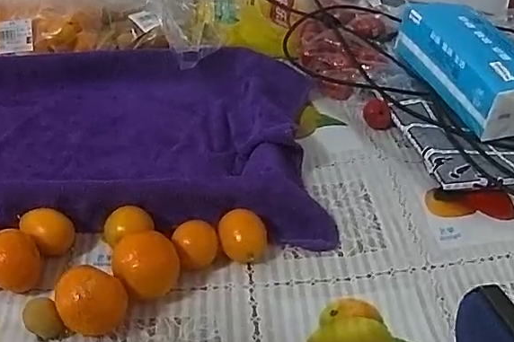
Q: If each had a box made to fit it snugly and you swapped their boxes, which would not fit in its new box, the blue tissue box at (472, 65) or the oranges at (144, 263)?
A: The blue tissue box
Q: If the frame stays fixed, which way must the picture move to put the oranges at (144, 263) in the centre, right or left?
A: Right
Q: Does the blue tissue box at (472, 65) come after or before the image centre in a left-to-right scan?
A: After
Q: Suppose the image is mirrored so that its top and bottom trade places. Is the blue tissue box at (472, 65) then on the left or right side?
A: Right
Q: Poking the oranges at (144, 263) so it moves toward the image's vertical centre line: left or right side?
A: Left
